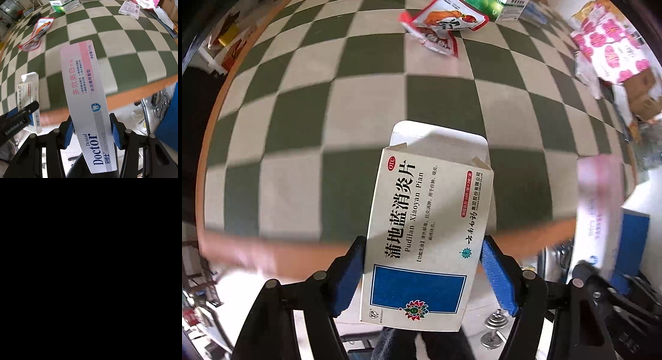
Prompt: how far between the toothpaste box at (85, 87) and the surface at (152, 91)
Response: roughly 144 mm

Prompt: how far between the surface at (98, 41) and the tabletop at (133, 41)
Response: roughly 81 mm

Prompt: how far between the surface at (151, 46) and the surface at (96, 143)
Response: roughly 229 mm

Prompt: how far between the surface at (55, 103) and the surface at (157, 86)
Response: roughly 217 mm

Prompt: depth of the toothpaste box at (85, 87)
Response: roughly 98 mm

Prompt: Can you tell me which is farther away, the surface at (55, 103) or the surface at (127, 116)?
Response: the surface at (127, 116)

